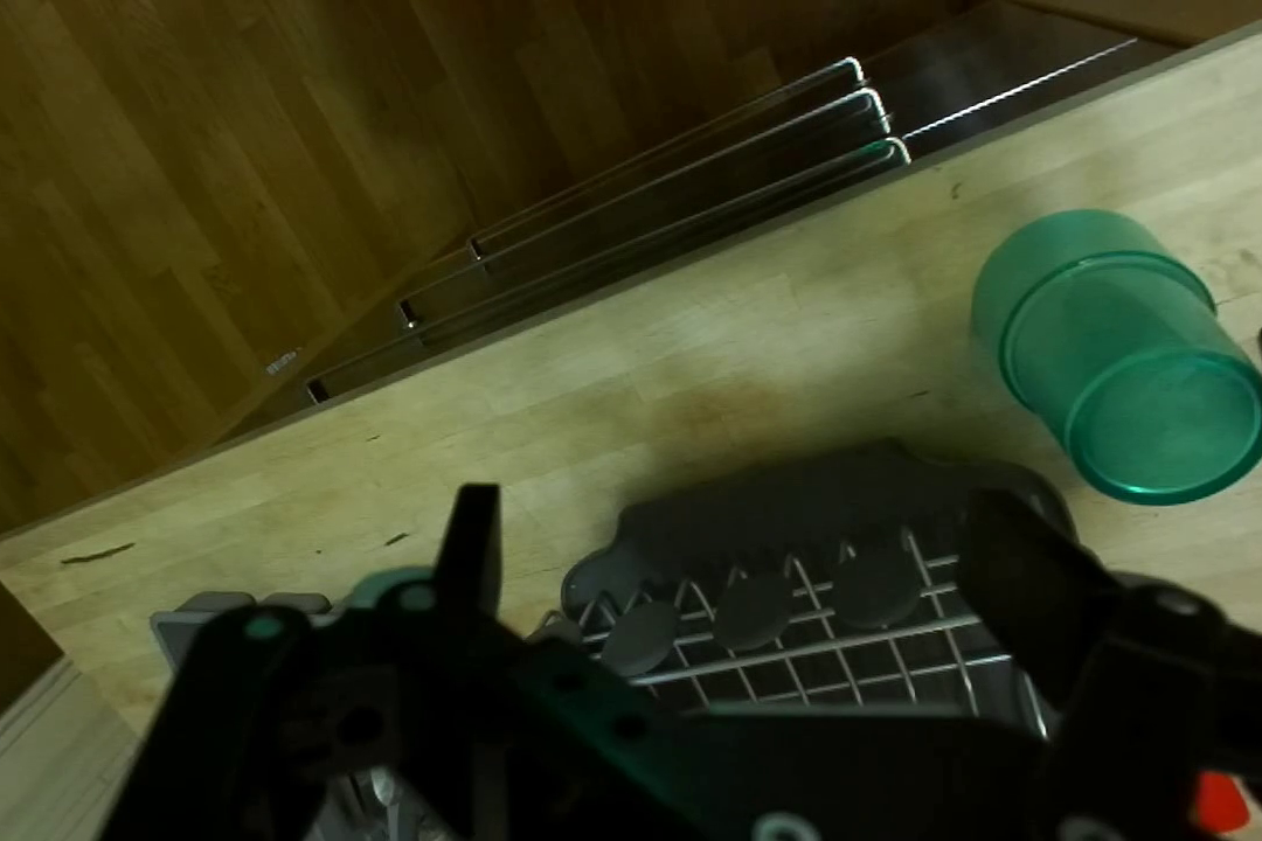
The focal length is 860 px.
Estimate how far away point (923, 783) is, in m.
0.085
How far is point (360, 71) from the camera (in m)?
1.395
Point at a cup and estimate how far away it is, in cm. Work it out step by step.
Position in the image: (1110, 352)
Opposite edges: (1044, 423), (1208, 290)
Span in pixels = sqrt((1208 - 1044)^2 + (423 - 290)^2) = 211 px
True span: about 8.6 cm
Distance = focal length * true span / span in pixels = 860 * 8.6 / 211 = 35.1 cm
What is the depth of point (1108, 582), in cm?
12.5
